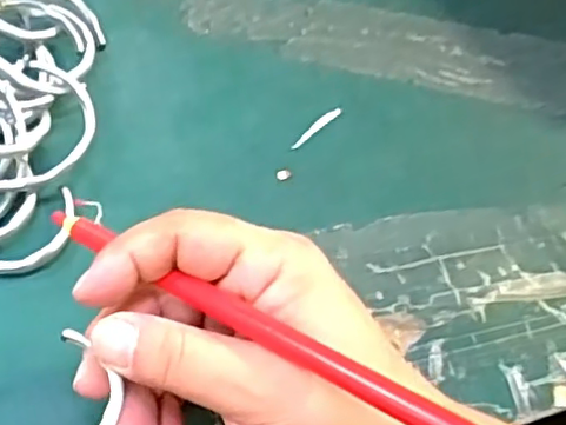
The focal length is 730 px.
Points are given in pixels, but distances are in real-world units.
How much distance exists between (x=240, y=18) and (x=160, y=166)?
0.092 m

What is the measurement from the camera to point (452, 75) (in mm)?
371

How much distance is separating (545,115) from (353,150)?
9.2 cm

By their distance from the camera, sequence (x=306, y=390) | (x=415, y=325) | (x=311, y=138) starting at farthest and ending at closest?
(x=311, y=138) > (x=415, y=325) > (x=306, y=390)

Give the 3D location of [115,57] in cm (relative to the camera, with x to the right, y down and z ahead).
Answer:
(-7.9, -7.3, 34.6)

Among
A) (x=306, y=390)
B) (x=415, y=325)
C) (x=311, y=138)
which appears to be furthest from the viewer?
(x=311, y=138)

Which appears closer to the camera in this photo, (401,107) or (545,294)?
(545,294)

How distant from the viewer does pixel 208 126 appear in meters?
0.335

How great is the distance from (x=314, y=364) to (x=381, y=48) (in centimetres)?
20.6

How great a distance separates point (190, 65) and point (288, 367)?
7.25 inches

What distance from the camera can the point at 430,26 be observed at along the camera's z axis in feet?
1.265

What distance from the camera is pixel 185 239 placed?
0.734ft

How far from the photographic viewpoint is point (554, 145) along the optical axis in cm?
36.3

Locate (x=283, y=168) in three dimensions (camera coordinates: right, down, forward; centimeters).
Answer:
(-0.1, -1.8, 33.0)

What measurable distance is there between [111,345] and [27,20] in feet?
0.621

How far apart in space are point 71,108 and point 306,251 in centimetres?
14.6

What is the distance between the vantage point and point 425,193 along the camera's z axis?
1.119 feet

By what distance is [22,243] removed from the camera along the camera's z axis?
0.282 meters

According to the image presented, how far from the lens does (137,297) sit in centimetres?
24.0

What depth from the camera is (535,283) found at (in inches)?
12.82

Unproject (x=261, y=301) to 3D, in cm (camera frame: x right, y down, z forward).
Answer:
(-0.7, 2.8, 22.5)

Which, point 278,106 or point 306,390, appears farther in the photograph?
point 278,106
